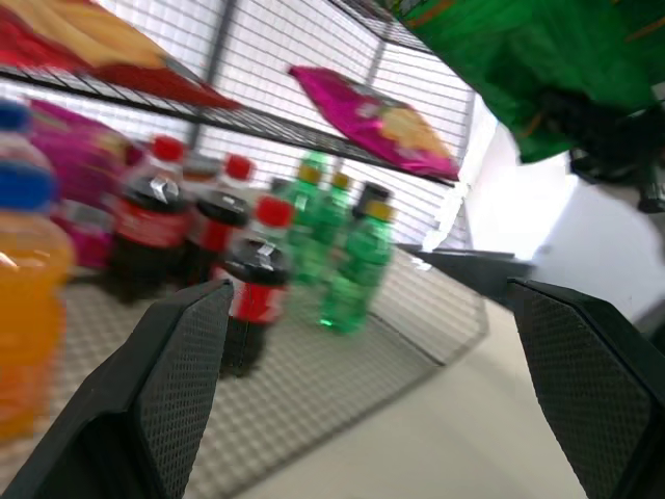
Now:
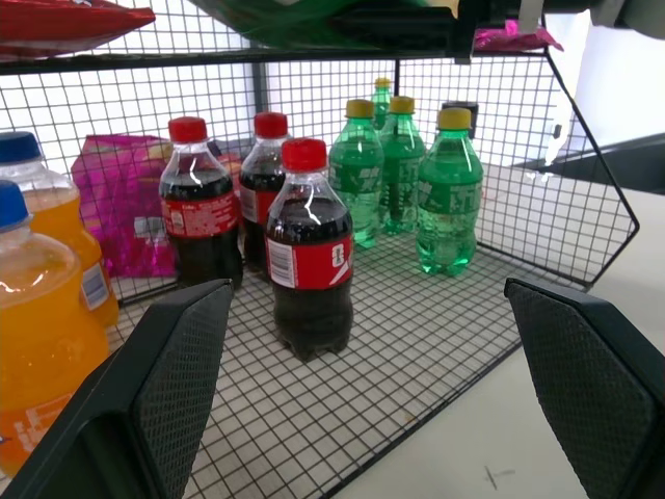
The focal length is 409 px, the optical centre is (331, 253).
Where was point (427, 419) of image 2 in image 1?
[314, 447]
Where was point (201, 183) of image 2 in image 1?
[165, 199]
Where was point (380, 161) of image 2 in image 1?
[315, 223]
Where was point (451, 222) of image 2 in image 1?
[359, 291]
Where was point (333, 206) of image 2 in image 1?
[282, 256]
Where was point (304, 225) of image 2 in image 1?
[258, 267]
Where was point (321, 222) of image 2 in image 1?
[273, 269]
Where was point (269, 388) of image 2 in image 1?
hidden
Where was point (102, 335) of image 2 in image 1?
[61, 319]
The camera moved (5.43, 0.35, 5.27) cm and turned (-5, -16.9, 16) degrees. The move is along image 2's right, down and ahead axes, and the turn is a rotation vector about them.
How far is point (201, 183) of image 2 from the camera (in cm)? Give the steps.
In image 1: (165, 199)
Lens distortion: small
Corrected for the turn = (165, 199) rotated by (5, 16.9, -16) degrees = (279, 197)
Parallax in x = 279 - 201 = 78 px
Pixels from centre = 279 - 331 = -52 px
Depth = (focal length * move right - pixels from centre * move ahead) / parallax = (409 * 5.43 - (-52) * 5.27) / 78 = (2220.87 - (-274.04)) / 78 = 2494.91 / 78 = 32.0 cm
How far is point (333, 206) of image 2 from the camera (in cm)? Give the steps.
In image 1: (282, 256)
Lens distortion: small
Corrected for the turn = (282, 256) rotated by (5, 16.9, -16) degrees = (400, 217)
Parallax in x = 400 - 333 = 67 px
Pixels from centre = 400 - 331 = 69 px
Depth = (focal length * move right - pixels from centre * move ahead) / parallax = (409 * 5.43 - 69 * 5.27) / 67 = (2220.87 - 363.63) / 67 = 1857.24 / 67 = 27.7 cm
